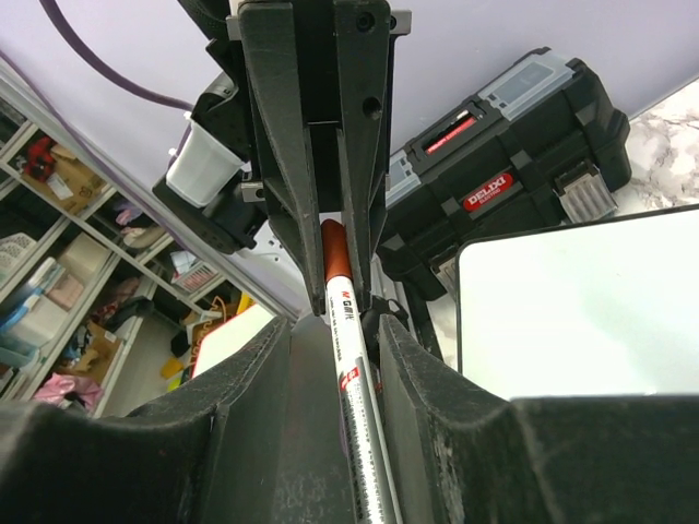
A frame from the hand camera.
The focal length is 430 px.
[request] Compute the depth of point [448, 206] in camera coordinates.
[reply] about 648 millimeters
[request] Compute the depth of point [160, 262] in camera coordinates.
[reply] about 2684 millimeters
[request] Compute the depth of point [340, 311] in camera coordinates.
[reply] about 145 millimeters
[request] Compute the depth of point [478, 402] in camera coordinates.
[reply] about 73 millimeters
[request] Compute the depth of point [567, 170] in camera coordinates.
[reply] about 627 millimeters
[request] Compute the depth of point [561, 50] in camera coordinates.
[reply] about 731 millimeters
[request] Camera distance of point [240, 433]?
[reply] about 66 millimeters
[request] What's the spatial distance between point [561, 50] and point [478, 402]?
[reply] about 838 millimeters
